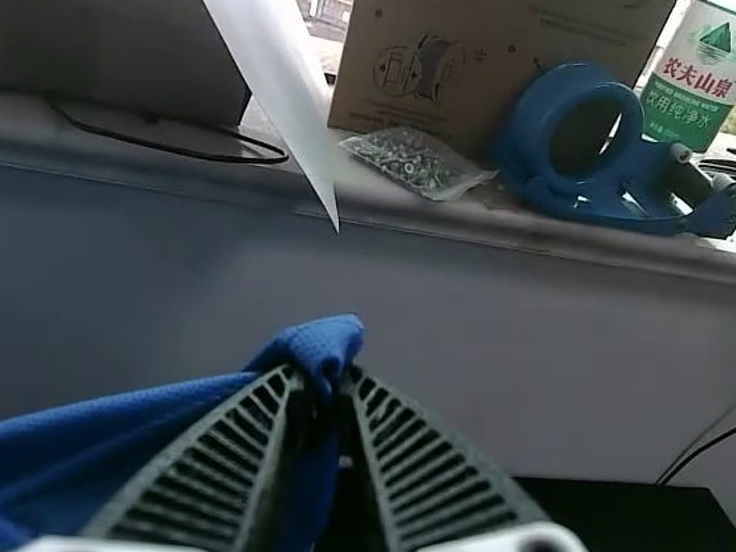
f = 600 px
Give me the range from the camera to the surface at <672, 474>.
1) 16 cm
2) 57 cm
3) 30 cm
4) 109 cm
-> 2
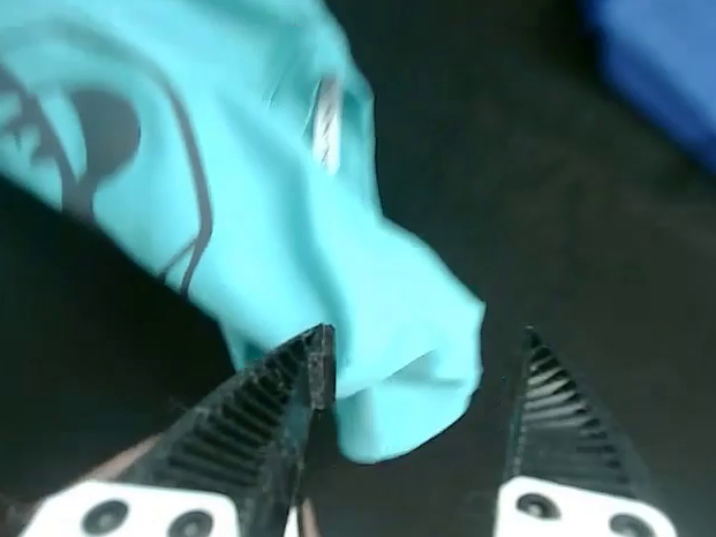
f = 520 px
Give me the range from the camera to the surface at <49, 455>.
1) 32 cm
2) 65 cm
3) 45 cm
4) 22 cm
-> 4
